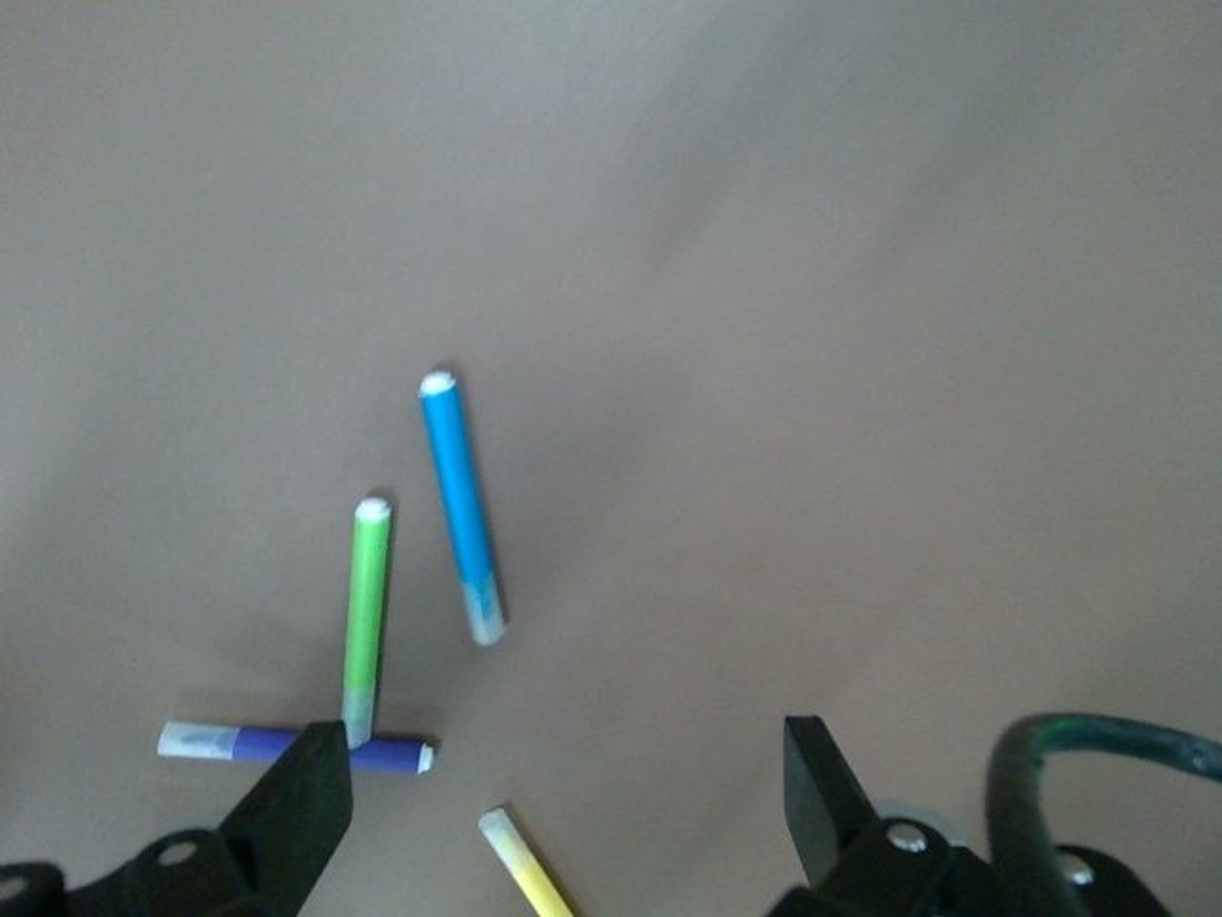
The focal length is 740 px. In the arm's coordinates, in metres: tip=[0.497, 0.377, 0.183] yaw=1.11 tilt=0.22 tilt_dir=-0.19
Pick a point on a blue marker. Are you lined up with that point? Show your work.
Blue marker: at (440, 390)
Spot straight below the gripper: (562, 457)
Error right in the image ≈ -0.050 m
Error up in the image ≈ 0.036 m
Image right, in the arm's axes = (cos(yaw), sin(yaw)) = (cos(1.11), sin(1.11)) = (0.445, 0.896)
Image up, in the arm's axes = (-sin(yaw), cos(yaw)) = (-0.896, 0.445)
Move = error right × image right + error up × image up = -0.050 × (0.445, 0.896) + 0.036 × (-0.896, 0.445) = (-0.055, -0.029) m
Target = tip + move = (0.497, 0.377) + (-0.055, -0.029) = (0.442, 0.348) m
Length of the move = √((-0.055)² + (-0.029)²) = 0.062 m
Lined up (within 0.02 m)? 0.062 ≥ 0.02, so no
